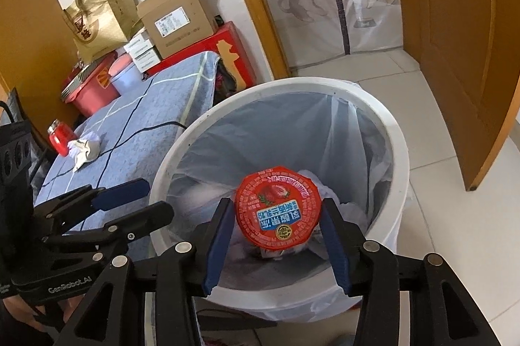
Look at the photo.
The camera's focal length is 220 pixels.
What's the actual width across the red round foil-topped plastic cup at 277,202? No need to be exact. Tell me briefly.
Answer:
About 46 millimeters.
The red round foil-topped plastic cup at 277,202 — depth? No need to be exact. Tell me briefly.
Answer:
I'd estimate 117 millimeters.
What's the distance between the red round foil-topped plastic cup at 277,202 and the white bin at 313,298? No need to be exact. Tell me briefly.
Answer:
Somewhere around 60 millimeters.
